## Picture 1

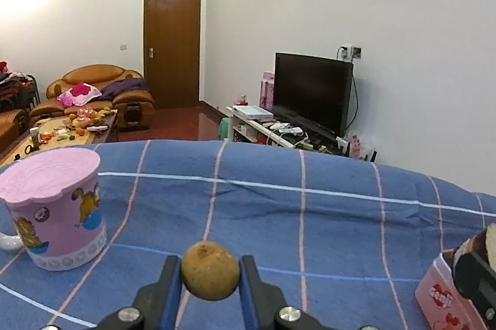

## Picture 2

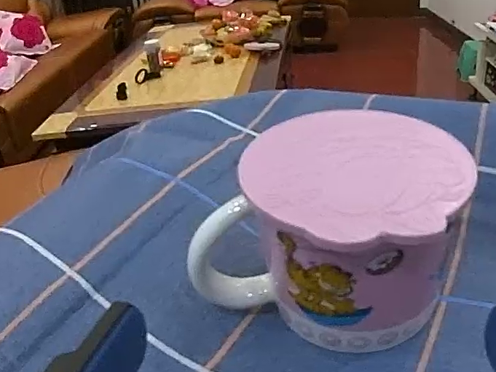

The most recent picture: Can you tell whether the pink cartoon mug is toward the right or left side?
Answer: right
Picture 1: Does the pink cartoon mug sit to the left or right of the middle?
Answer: left
